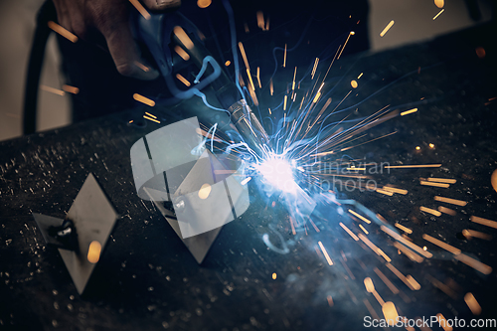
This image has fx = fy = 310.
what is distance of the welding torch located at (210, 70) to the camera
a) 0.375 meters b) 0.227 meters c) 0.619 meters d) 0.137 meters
a)
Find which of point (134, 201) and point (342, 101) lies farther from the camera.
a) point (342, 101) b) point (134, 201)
a)
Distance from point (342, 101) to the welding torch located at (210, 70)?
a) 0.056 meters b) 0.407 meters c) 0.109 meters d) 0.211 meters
d)
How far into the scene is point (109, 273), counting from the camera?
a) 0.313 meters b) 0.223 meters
a)
